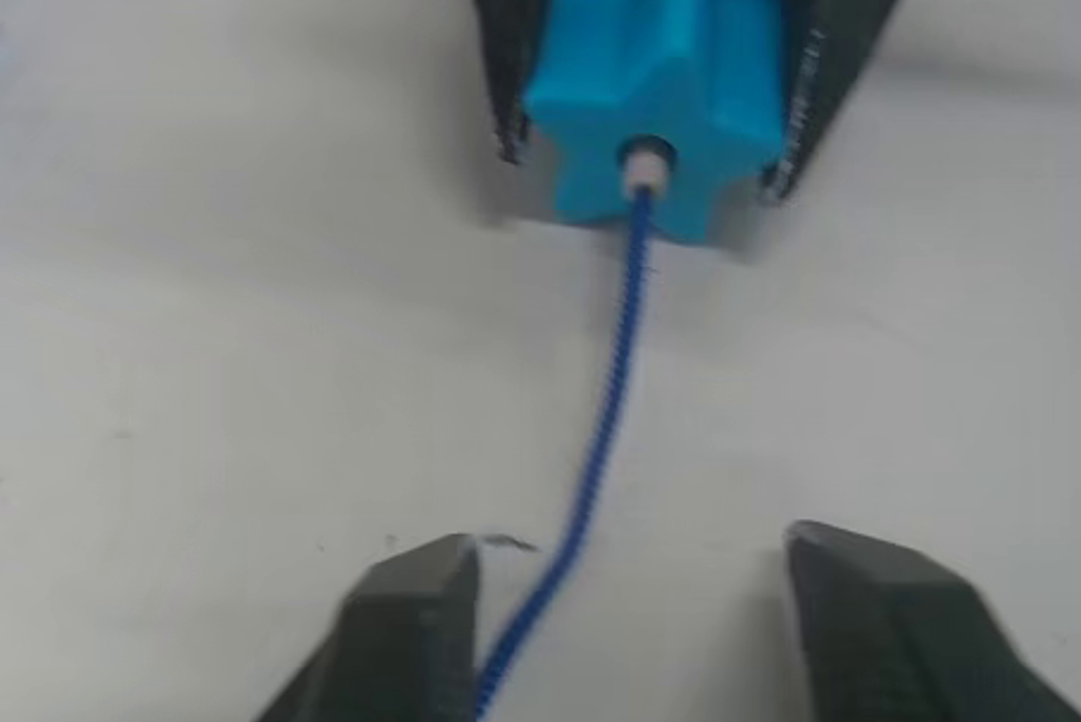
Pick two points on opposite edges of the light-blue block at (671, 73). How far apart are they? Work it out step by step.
Physical size: about 3.2 cm
Opposite edges: (531, 78), (781, 70)
Size in pixels = sqrt((781 - 531)^2 + (78 - 70)^2) = 250 px
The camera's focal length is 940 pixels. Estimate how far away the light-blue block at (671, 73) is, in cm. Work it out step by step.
Distance = focal length * physical size / size in pixels = 940 * 3.2 / 250 = 12.0 cm
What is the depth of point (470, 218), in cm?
13.7
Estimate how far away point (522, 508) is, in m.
0.11
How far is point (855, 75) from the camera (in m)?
0.12
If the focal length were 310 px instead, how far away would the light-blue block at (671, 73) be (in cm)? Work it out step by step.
Distance = focal length * physical size / size in pixels = 310 * 3.2 / 250 = 4.0 cm
